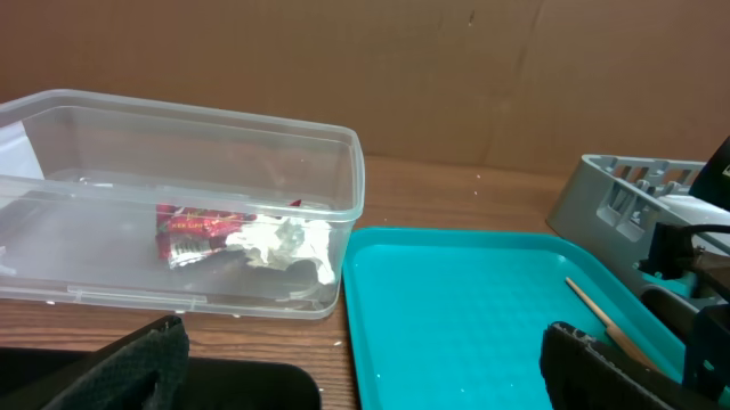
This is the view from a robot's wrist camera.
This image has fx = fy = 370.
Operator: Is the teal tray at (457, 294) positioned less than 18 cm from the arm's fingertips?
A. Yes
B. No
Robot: B
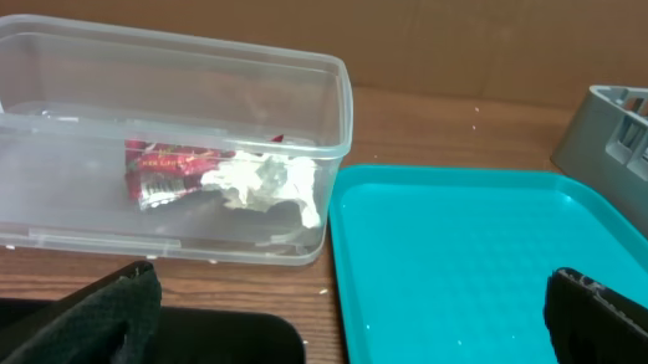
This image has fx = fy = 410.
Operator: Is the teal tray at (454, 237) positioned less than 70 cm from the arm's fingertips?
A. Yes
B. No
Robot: A
